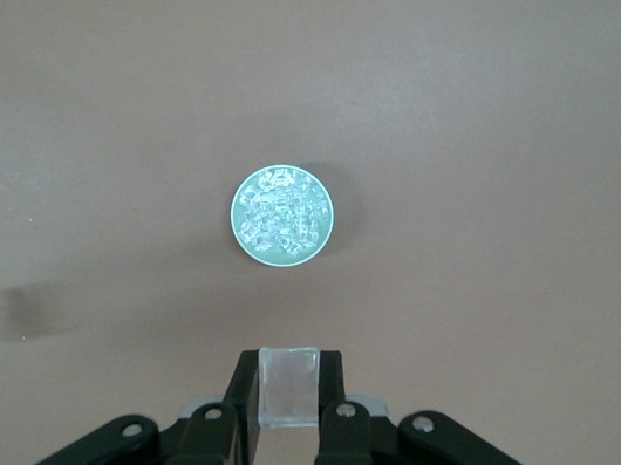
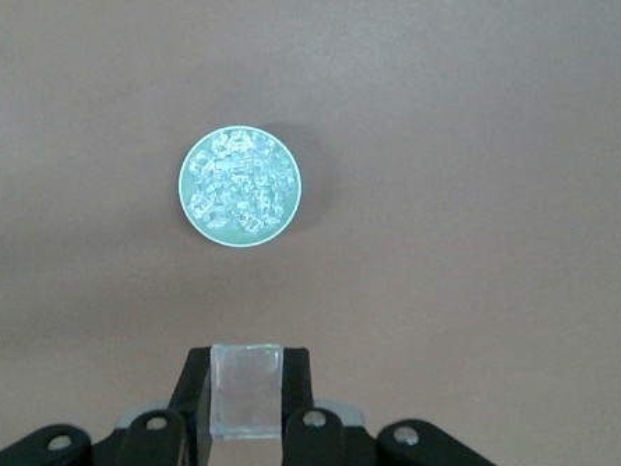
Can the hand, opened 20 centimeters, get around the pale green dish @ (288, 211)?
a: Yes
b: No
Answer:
a
